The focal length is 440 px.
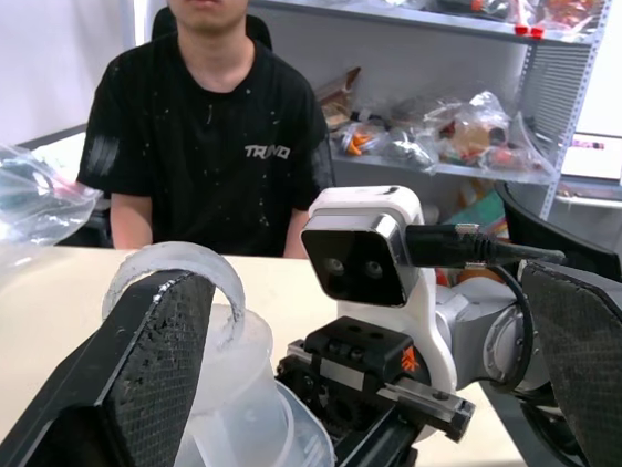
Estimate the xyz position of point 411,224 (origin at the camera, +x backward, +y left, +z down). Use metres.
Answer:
(-0.162, -0.038, -0.003)

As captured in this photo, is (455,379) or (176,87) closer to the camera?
(455,379)

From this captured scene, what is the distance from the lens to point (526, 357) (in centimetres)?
24.5

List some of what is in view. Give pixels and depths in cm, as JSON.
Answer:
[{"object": "person", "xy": [213, 113], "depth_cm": 83.8}]

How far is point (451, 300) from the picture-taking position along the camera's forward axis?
0.237 meters

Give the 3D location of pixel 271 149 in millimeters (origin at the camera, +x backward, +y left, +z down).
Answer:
(-861, 76, -163)

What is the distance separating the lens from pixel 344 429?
0.168 meters

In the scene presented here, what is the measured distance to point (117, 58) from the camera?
82.5cm

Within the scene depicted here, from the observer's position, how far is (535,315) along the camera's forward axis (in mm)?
96

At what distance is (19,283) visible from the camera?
1.586 ft

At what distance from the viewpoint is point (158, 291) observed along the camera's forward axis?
7.5 cm

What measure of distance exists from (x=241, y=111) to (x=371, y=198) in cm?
72.8

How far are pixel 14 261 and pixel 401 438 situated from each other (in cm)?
51.9

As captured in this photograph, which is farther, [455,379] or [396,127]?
[396,127]

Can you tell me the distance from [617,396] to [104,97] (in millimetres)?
909

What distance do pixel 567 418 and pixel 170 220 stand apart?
34.25 inches

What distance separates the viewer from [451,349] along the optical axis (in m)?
0.205
